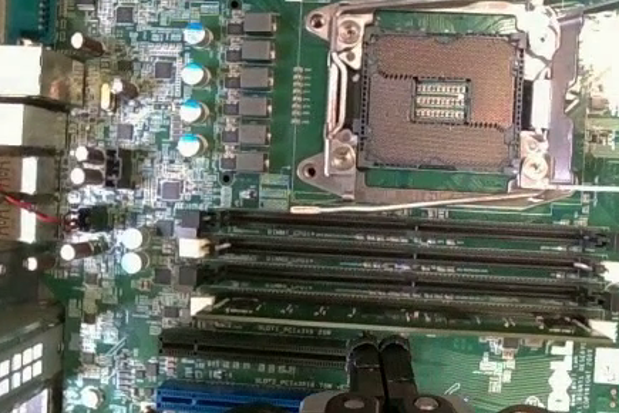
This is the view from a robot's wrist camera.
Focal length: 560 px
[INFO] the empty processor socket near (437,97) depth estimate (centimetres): 20.6
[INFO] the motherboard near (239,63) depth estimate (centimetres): 21.2
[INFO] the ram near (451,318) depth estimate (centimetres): 20.4
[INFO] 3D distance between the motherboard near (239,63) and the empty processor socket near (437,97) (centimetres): 7.5
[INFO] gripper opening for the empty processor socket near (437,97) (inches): 2.2
